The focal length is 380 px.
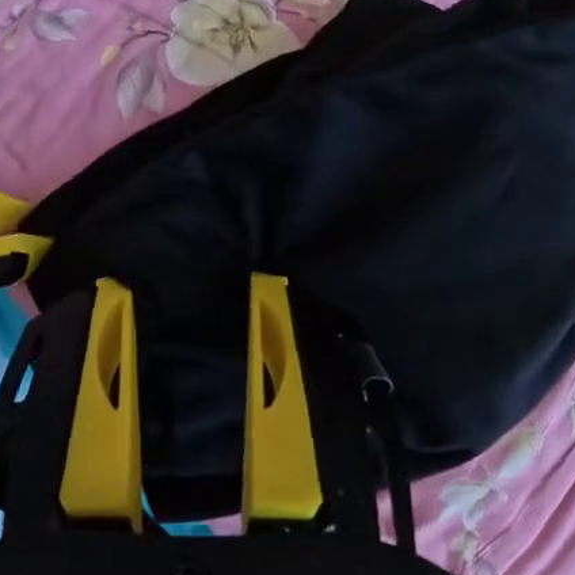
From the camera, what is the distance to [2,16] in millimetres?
289

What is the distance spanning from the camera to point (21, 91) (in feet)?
0.95

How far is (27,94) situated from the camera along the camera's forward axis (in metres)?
0.29

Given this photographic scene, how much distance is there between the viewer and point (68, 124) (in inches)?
11.38

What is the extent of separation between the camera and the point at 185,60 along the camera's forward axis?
0.953ft

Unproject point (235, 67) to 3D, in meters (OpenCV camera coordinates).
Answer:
(-0.037, -0.187, 0.290)

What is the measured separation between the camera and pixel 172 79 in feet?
0.95

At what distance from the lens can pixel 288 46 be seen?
0.29 metres

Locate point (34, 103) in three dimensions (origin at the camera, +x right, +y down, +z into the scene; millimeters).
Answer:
(-240, -184, 289)

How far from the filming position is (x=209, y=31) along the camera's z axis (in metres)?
0.29

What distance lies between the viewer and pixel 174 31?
291 mm
